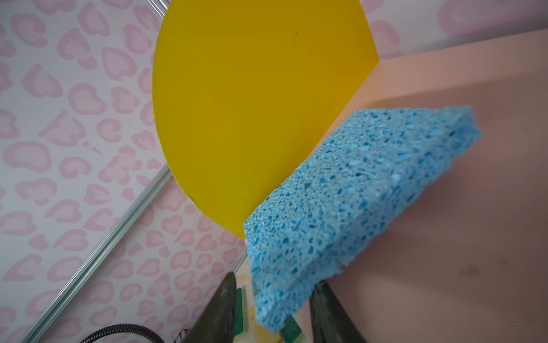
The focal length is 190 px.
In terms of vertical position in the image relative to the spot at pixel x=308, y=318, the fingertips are further up.
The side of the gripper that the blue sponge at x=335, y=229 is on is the right.
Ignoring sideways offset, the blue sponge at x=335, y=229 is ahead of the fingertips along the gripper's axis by 0.8 cm.
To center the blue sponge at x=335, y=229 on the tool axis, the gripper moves 3.1 cm to the right and 2.4 cm up.
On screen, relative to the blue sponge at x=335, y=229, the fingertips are lower.
